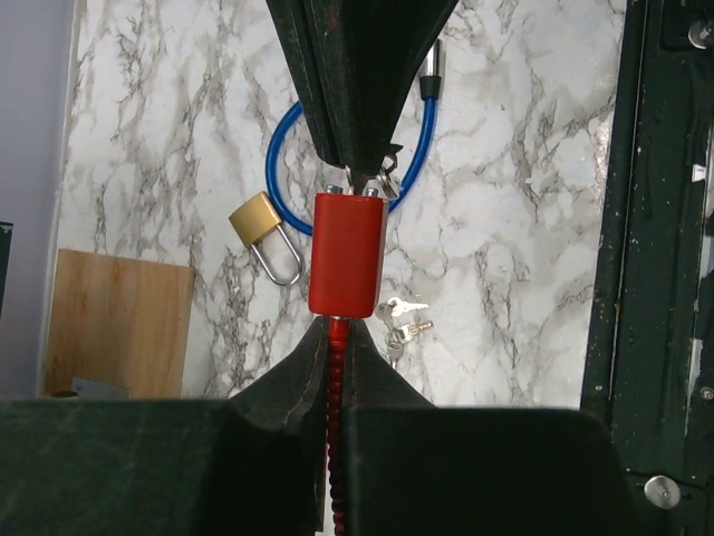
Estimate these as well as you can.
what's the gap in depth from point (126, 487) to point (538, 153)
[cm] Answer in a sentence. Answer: My estimate is 42.0 cm.
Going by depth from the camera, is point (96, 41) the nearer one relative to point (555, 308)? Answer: no
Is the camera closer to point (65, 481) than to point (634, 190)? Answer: yes
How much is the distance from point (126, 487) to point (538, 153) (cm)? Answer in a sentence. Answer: My estimate is 48.6 cm.
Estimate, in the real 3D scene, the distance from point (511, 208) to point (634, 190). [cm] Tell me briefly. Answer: Around 11.6 cm.
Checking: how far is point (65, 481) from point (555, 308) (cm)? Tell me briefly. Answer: About 46.7 cm, straight-line.
